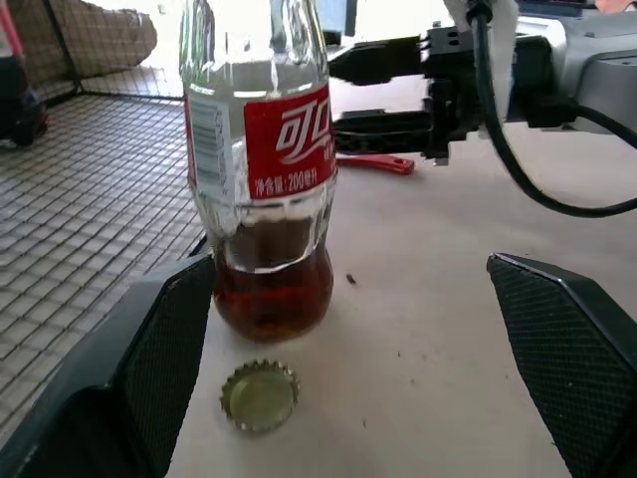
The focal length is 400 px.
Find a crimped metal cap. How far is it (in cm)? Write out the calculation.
Pixel: (260, 393)
Endpoints: (235, 423), (286, 366)
Span in pixels = √((286 − 235)² + (423 − 366)²) = 76 px
True span ≈ 3.0 cm
Depth = focal length × true span / span in pixels = 400 × 3.0 / 76 = 15.8 cm
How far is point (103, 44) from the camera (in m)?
0.472
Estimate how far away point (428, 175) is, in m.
0.305
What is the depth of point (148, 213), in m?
0.251
